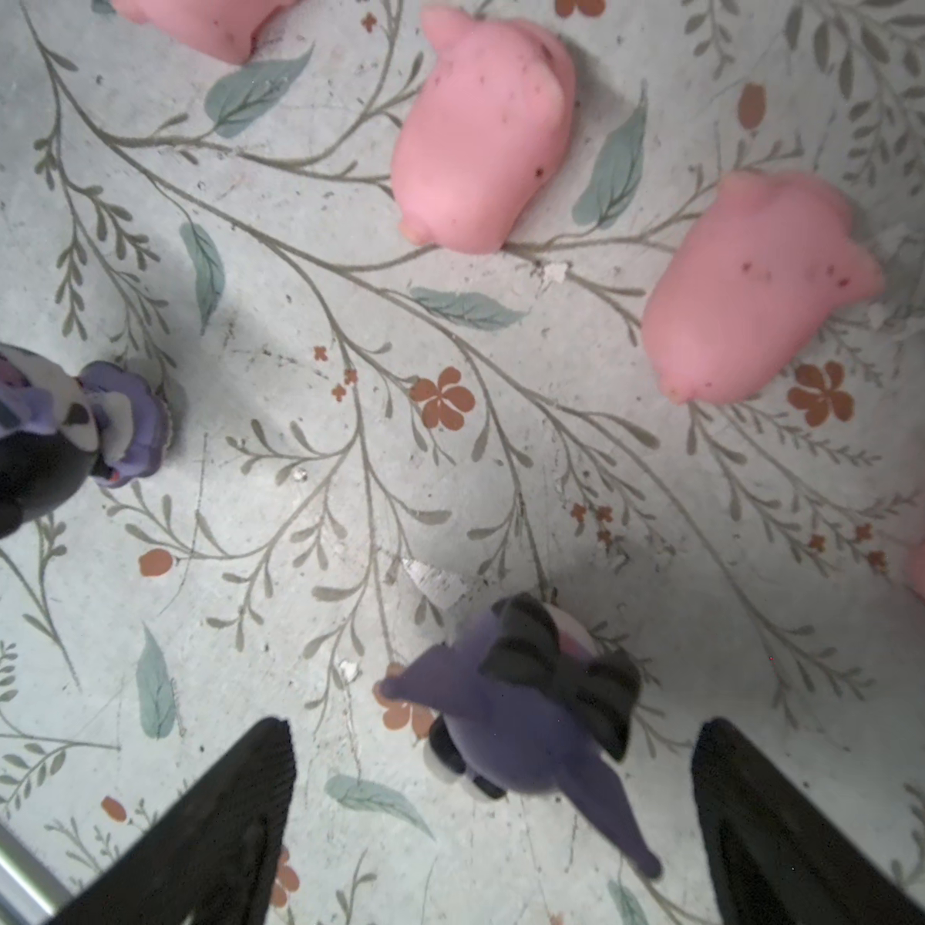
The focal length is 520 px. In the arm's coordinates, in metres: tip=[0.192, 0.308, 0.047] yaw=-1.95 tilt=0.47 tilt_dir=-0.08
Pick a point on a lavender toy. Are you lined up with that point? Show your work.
Lavender toy: at (533, 701)
Where the gripper would land: (489, 746)
Offset right in the picture ≈ 0.007 m
Offset up in the picture ≈ 0.008 m
Picture right, in the arm's axes = (cos(yaw), sin(yaw)) = (cos(-1.95), sin(-1.95)) = (-0.370, -0.929)
Picture up, in the arm's axes = (-sin(yaw), cos(yaw)) = (0.929, -0.370)
Move = offset right × picture right + offset up × picture up = 0.007 × (-0.370, -0.929) + 0.008 × (0.929, -0.370) = (0.005, -0.009) m
Target = tip + move = (0.192, 0.308) + (0.005, -0.009) = (0.197, 0.299) m
Length of the move = √(0.005² + (-0.009)²) = 0.010 m
Lined up (within 0.02 m)? 0.010 < 0.02, so yes
